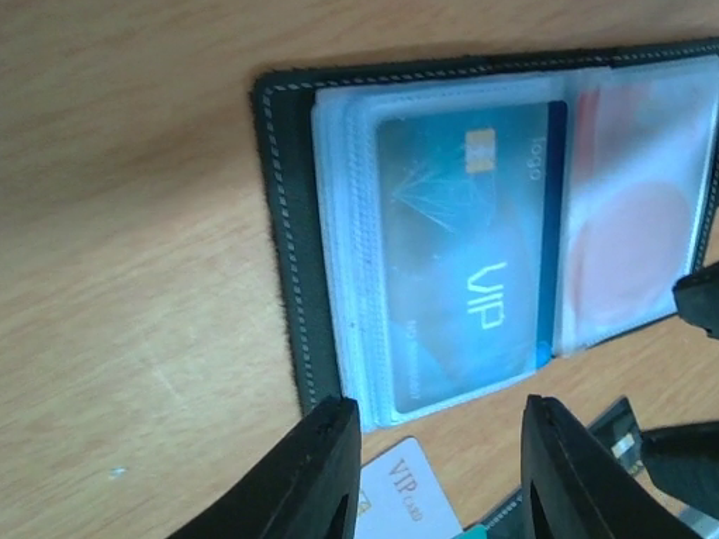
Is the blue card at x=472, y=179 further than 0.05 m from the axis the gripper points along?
no

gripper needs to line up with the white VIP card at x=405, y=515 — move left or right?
left

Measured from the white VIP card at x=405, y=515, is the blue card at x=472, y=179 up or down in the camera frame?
up

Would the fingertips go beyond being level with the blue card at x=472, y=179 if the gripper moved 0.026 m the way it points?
no

